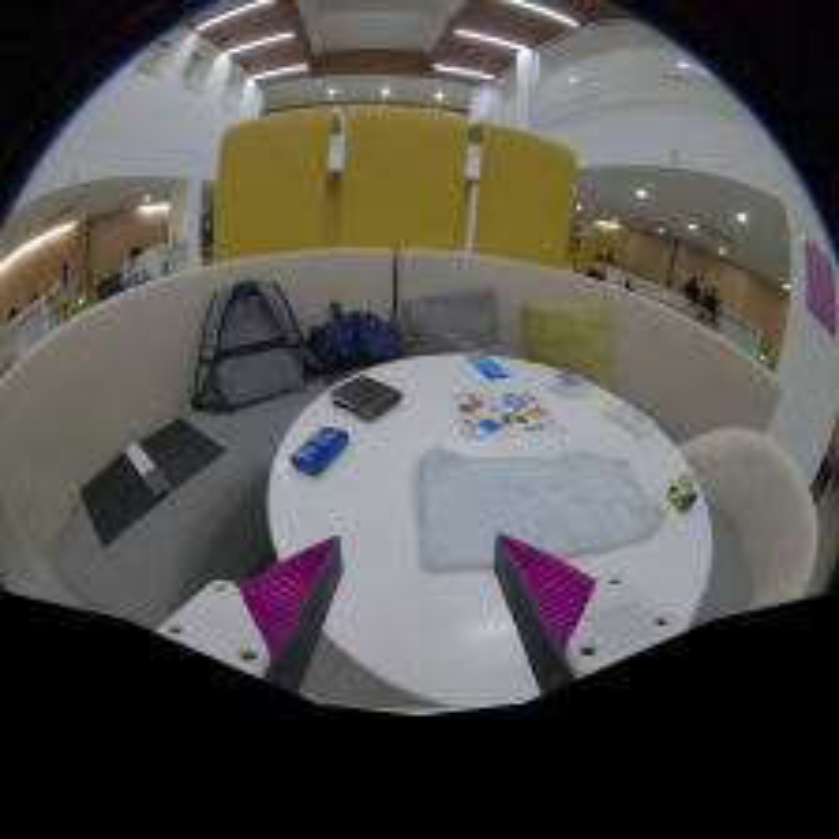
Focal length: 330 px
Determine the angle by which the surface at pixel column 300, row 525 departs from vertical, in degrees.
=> 90
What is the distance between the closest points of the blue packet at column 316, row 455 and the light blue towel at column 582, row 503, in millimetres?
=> 128
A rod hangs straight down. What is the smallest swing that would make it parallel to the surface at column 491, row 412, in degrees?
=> 88
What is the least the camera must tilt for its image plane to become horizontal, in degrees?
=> 56
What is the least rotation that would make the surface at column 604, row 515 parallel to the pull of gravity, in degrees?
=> 88
